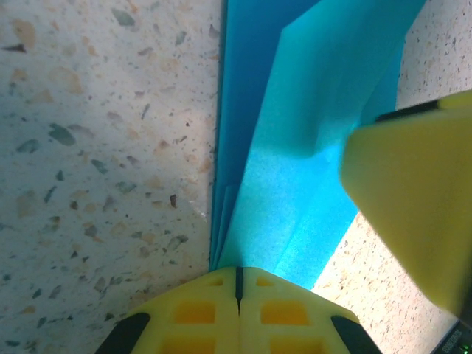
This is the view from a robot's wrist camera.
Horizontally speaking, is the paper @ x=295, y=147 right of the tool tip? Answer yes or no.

yes

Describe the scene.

Thin blue sheets, one of them folded over, lie on a pale speckled surface. Yellow gripper parts show at the bottom of the view, and another blurry yellow part is close to the camera on the right.

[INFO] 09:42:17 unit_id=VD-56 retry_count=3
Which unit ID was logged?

The logged unit ID is VD-56.

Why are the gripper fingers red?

They aren't red; they're yellow.

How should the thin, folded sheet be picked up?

Gently pinch it by an edge.

